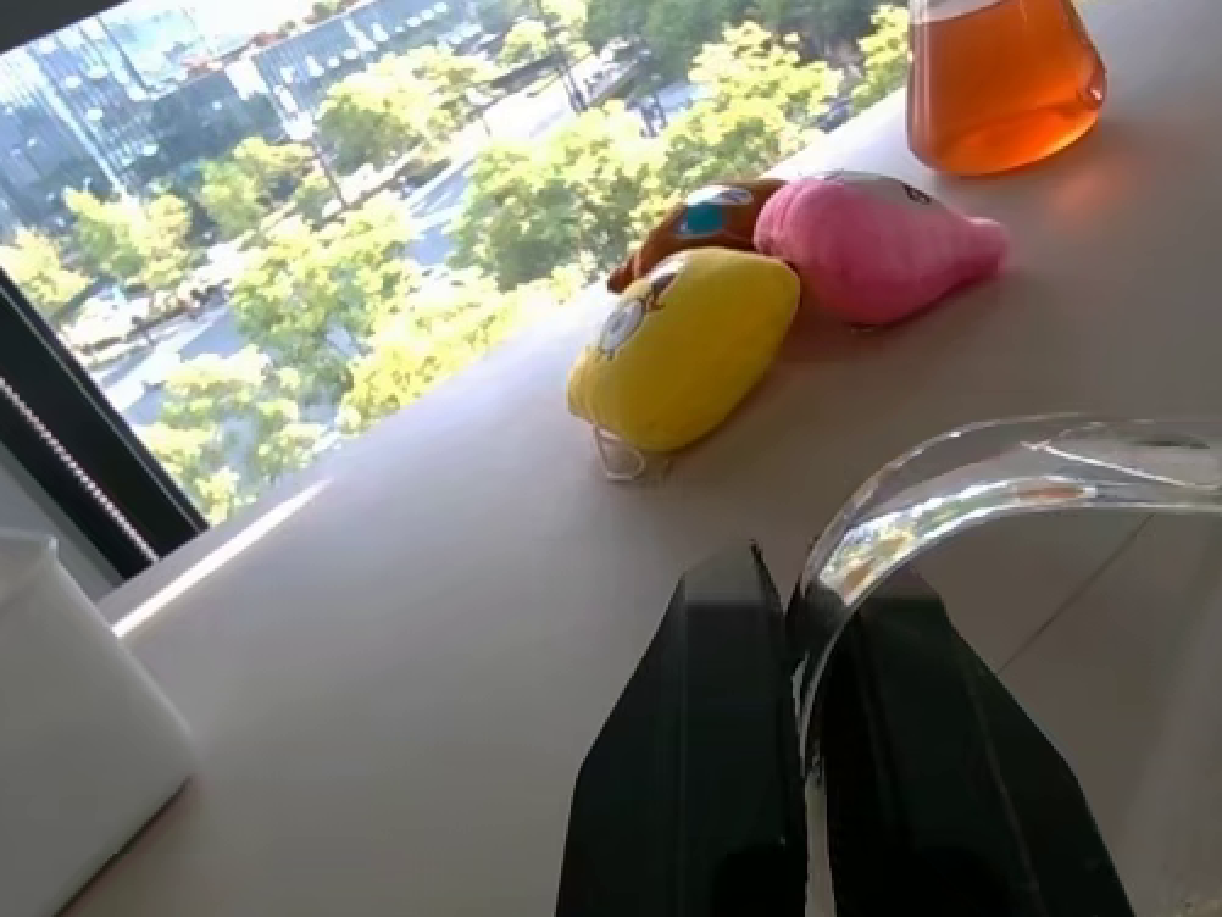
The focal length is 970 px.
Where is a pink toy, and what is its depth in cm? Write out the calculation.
Position in the image: (871, 245)
Edge pixels: (765, 206), (960, 288)
Span in pixels = √((960 - 765)² + (288 - 206)²) = 212 px
Real span ≈ 8.2 cm
Depth = focal length · real span / span in pixels = 970 · 8.2 / 212 = 37.5 cm
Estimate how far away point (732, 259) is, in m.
0.351
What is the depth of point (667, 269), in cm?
35.2
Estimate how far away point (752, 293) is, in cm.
34.7
